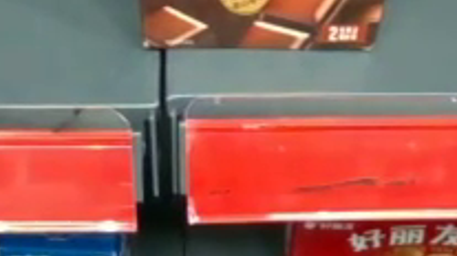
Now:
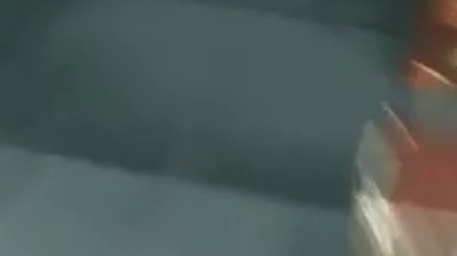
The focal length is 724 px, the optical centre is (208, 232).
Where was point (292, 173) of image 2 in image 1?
out of view
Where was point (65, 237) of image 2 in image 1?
out of view
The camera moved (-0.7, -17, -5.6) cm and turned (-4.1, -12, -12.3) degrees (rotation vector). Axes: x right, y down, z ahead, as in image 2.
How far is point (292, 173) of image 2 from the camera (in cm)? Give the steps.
In image 1: out of view, so can't triangulate
Estimated depth ≈ 41.2 cm
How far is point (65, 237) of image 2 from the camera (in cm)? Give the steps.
In image 1: out of view, so can't triangulate
Estimated depth ≈ 39.2 cm
